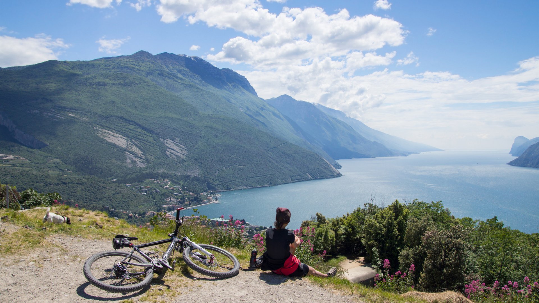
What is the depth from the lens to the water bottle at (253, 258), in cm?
566.8
